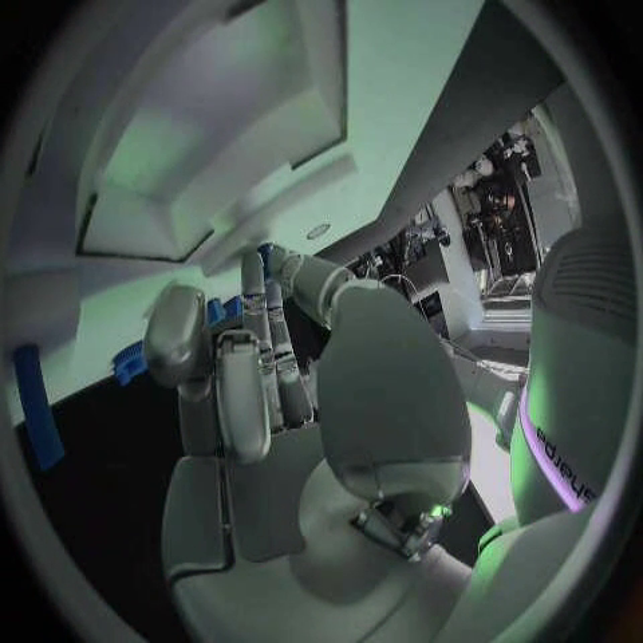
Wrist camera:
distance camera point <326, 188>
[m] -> Roughly 0.092 m from the viewpoint.
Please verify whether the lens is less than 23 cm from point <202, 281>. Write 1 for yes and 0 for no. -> 1
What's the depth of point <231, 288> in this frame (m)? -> 0.164 m.
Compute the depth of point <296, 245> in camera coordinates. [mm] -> Roughly 158 mm from the viewpoint.
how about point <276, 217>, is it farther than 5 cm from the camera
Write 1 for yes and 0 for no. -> 1
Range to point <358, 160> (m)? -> Its depth is about 0.085 m.
